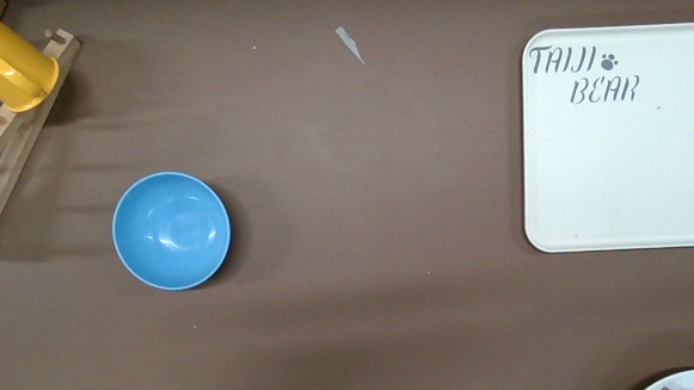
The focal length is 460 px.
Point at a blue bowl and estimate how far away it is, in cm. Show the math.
Location: (170, 220)
Edges: (112, 230), (229, 230)
Span in the image = 229 - 112 = 117 px
Actual span ≈ 13.0 cm
Depth = focal length × actual span / span in the image = 460 × 13.0 / 117 = 51.1 cm
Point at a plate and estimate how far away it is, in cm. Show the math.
Location: (626, 118)
Edges: (624, 27), (628, 248)
Span in the image = √((628 - 624)² + (248 - 27)²) = 221 px
Actual span ≈ 26.5 cm
Depth = focal length × actual span / span in the image = 460 × 26.5 / 221 = 55.2 cm
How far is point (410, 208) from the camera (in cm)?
56.6
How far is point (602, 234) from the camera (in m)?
0.564
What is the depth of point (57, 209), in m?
0.571
